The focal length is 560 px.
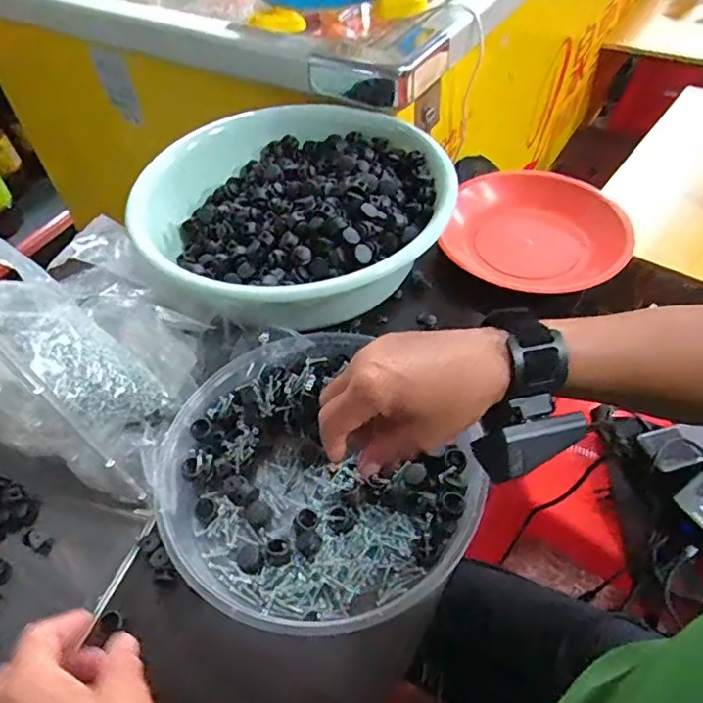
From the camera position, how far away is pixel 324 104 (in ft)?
2.026

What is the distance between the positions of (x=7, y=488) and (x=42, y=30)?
31.27 inches

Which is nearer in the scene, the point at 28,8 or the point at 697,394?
the point at 697,394

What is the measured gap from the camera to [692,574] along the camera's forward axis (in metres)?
0.633

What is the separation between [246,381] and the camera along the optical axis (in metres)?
0.479

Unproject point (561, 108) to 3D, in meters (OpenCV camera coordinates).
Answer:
(0.527, -0.610, 1.414)

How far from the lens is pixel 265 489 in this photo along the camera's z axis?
0.426 metres

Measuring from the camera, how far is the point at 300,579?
374 millimetres

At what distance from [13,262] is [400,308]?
1.089ft

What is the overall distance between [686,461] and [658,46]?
1.470 meters

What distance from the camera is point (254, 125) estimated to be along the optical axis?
0.607 meters

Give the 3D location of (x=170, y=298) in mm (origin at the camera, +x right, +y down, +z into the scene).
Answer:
(-170, -50, 531)

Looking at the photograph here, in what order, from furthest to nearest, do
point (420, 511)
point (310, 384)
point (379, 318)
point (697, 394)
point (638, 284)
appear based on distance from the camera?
point (638, 284) → point (379, 318) → point (310, 384) → point (420, 511) → point (697, 394)

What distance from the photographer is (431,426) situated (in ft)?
1.075

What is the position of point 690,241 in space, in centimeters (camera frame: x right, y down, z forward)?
(63.1, -20.5, 104.9)

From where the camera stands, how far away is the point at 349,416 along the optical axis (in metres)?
0.334

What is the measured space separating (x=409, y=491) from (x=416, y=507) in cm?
1.3

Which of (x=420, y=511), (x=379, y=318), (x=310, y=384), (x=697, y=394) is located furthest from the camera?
(x=379, y=318)

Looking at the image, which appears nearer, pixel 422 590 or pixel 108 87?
pixel 422 590

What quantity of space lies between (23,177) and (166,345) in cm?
174.8

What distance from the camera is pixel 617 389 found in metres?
0.350

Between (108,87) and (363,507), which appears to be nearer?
(363,507)

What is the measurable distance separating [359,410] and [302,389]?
0.503 feet
